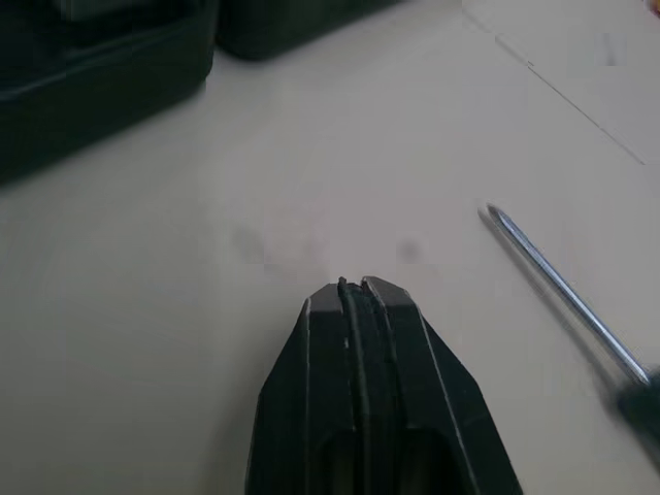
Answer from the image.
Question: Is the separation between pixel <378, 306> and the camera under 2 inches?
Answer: no

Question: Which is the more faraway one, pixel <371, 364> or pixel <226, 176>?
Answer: pixel <226, 176>

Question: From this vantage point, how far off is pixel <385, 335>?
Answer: 2.7 inches

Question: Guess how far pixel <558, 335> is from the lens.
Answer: 5.1 inches

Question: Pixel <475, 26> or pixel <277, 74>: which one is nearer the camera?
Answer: pixel <277, 74>

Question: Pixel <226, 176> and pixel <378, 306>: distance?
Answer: 2.6 inches

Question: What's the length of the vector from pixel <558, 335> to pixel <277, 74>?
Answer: 5.1 inches

